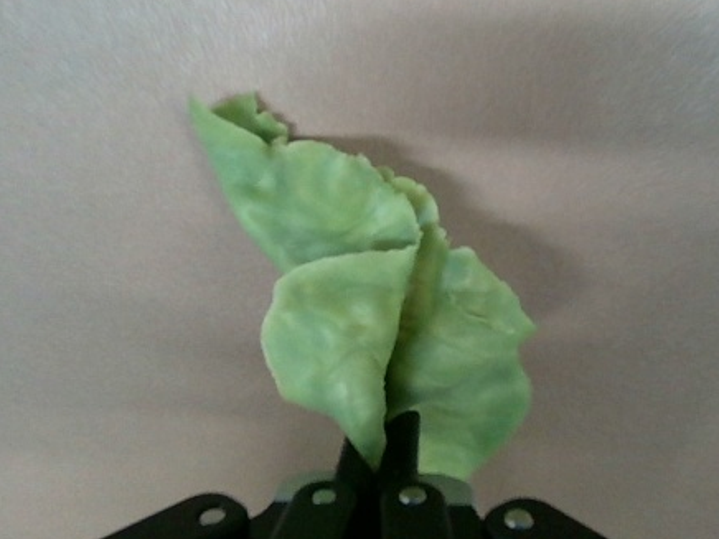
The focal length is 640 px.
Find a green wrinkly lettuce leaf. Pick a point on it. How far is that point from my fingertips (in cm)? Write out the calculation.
Where the fingertips would meet: at (383, 467), depth ≈ 16.4 cm
Green wrinkly lettuce leaf: at (388, 322), depth ≈ 13.9 cm
Ahead = object depth - fingertip depth = 13.9 - 16.4 = -2.5 cm
Right of the fingertips ≈ 0.3 cm
Down from the fingertips ≈ -4.1 cm
Distance = √(ahead² + right² + down²) = √((-2.5)² + 0.3² + (-4.1)²) = 4.8 cm
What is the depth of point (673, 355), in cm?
18.2
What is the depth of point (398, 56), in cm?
16.1
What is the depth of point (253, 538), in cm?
11.1
